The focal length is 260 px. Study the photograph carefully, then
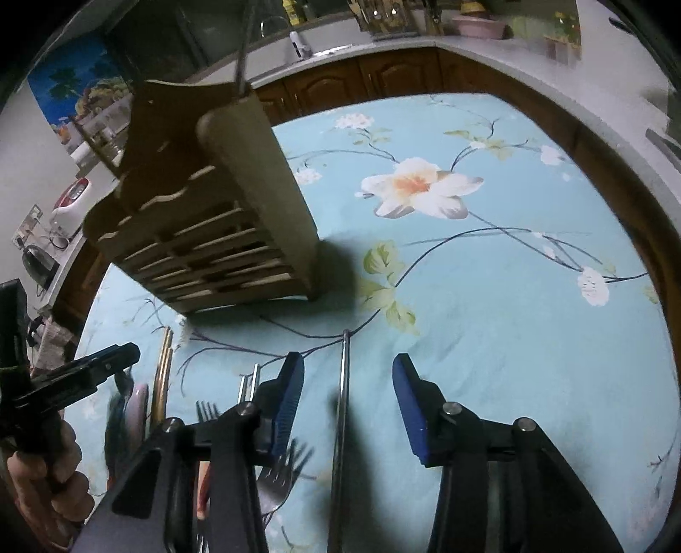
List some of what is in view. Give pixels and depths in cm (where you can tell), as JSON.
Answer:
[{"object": "rice cooker", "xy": [70, 196]}, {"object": "long metal rod", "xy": [341, 426], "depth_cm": 13.4}, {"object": "kettle", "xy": [38, 264]}]

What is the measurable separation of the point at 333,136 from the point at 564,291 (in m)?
0.332

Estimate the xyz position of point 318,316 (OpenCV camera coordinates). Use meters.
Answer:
(-0.019, 0.017, 0.177)

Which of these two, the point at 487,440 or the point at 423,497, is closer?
the point at 487,440

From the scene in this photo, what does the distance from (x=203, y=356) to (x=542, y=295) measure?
0.254 meters

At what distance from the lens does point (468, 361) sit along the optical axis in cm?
13.3

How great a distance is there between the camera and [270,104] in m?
0.985

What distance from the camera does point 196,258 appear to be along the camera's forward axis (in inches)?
5.81

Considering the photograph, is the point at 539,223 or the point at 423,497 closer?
the point at 423,497

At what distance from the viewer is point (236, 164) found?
10.2 cm

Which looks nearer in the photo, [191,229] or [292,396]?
[292,396]

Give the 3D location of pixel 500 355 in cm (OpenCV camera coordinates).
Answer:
(8.8, 3.6, 12.8)

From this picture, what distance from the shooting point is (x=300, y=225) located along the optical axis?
17.7cm

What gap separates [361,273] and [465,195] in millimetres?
116

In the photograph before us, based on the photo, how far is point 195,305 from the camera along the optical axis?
0.201 m

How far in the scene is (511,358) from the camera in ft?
0.409

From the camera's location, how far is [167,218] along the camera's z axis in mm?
117

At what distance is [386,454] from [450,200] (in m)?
0.193
